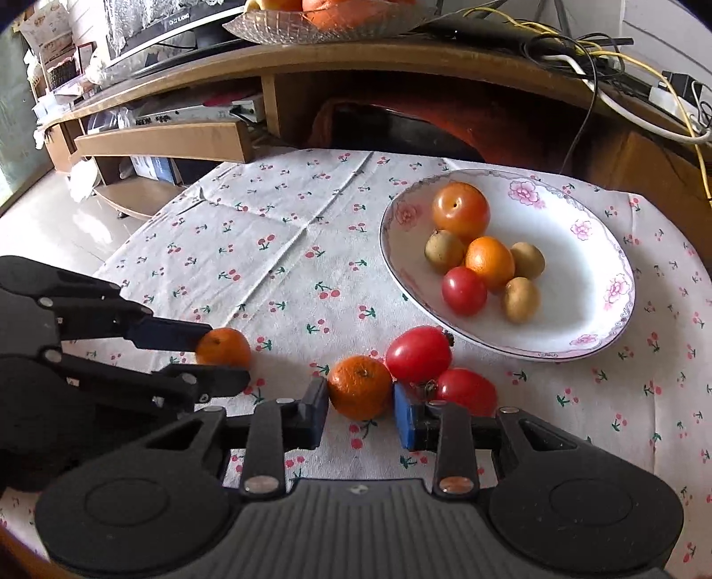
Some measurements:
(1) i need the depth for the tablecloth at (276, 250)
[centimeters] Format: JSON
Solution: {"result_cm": 25.4}
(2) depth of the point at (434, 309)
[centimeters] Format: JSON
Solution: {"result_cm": 18.7}
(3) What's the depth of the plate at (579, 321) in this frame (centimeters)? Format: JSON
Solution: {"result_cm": 17.9}
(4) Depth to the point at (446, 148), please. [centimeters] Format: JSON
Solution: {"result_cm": 36.6}
